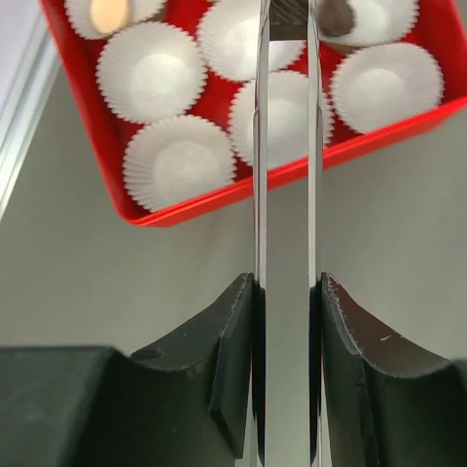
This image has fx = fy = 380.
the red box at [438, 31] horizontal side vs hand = right
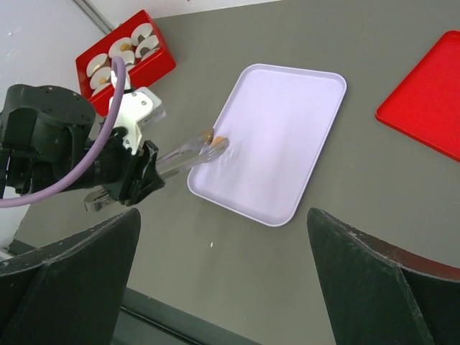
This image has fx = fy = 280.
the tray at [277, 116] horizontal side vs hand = right
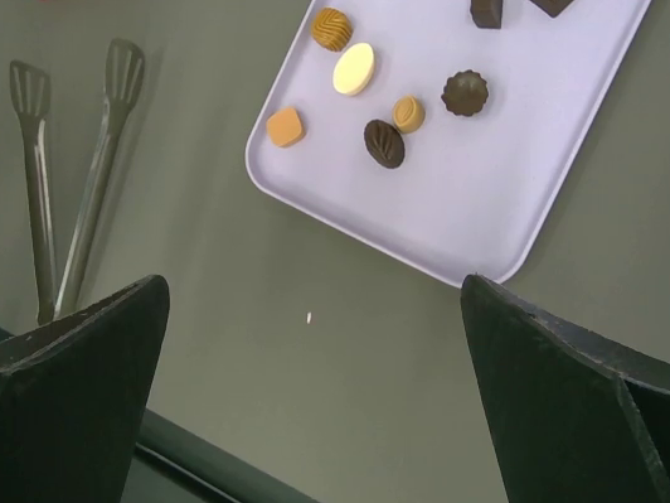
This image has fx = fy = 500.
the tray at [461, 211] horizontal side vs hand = right
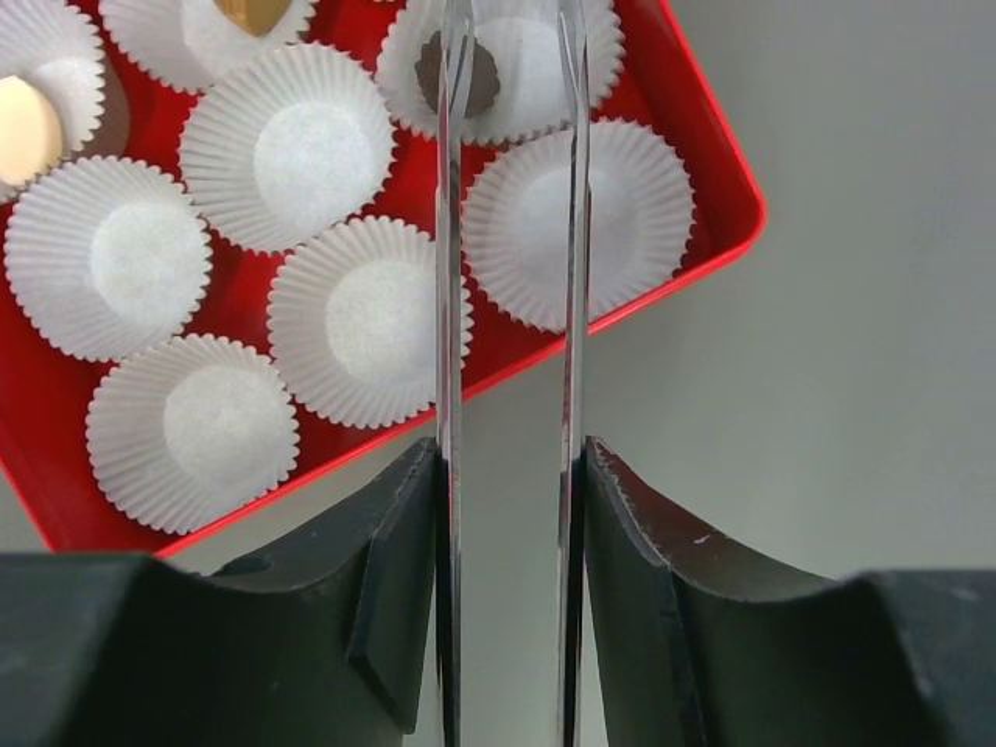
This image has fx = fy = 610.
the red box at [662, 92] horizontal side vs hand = right
